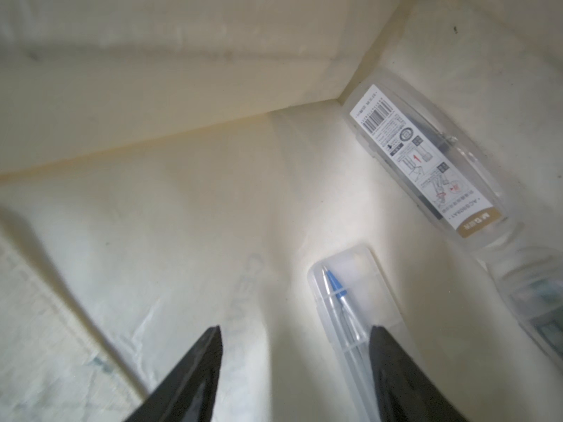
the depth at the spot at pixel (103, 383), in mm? It's about 116 mm away.
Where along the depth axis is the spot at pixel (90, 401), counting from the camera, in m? The spot at pixel (90, 401) sits about 0.112 m away.
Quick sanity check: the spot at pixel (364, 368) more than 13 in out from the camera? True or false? false
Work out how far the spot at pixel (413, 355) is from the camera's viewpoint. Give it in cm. Somewhere near 14.6 cm.
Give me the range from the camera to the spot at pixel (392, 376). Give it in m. The spot at pixel (392, 376) sits about 0.074 m away.
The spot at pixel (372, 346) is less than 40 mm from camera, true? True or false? false
